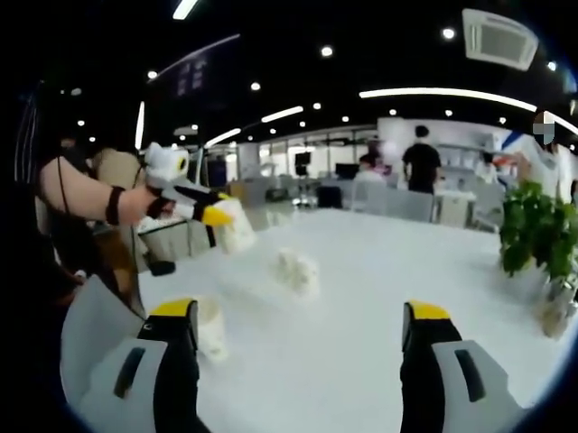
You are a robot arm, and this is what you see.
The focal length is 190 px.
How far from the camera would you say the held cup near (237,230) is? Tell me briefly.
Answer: The range from the camera to the held cup near (237,230) is 318 millimetres.
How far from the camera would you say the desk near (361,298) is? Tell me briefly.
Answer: The range from the camera to the desk near (361,298) is 416 millimetres.
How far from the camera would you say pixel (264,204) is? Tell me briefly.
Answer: The range from the camera to pixel (264,204) is 5819 millimetres.
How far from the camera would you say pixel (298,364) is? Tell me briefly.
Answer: The range from the camera to pixel (298,364) is 249 millimetres.
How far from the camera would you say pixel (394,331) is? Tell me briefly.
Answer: The range from the camera to pixel (394,331) is 296 millimetres.
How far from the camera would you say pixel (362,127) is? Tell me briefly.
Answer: The range from the camera to pixel (362,127) is 5210 millimetres.
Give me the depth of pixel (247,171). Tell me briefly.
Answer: Pixel (247,171) sits 5744 millimetres from the camera.
